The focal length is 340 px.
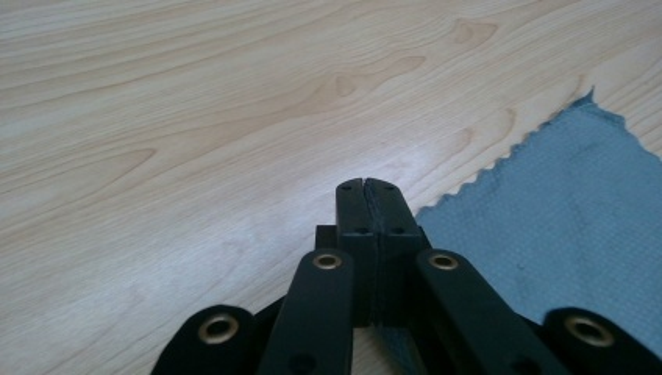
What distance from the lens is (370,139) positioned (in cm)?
17.8

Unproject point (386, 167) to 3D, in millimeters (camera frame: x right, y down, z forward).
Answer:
(28, -10, 170)

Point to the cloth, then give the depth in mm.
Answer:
(562, 217), 166 mm

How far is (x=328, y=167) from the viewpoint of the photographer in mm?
167

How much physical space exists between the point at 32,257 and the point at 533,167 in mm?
234

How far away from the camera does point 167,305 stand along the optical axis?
0.131 m

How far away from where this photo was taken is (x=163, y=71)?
0.612 feet

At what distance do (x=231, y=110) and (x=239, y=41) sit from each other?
5.3 cm

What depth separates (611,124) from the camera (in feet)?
0.651

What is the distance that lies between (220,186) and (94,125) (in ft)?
0.239

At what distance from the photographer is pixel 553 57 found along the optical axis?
8.79 inches

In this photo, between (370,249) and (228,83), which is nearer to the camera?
(370,249)

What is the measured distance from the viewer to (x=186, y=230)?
0.479 ft

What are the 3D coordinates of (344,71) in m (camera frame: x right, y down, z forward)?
(0.008, -0.069, 0.199)

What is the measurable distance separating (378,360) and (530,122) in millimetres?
157

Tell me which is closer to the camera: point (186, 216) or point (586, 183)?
point (186, 216)

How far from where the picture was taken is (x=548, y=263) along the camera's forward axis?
154mm

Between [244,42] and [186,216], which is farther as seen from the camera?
[244,42]
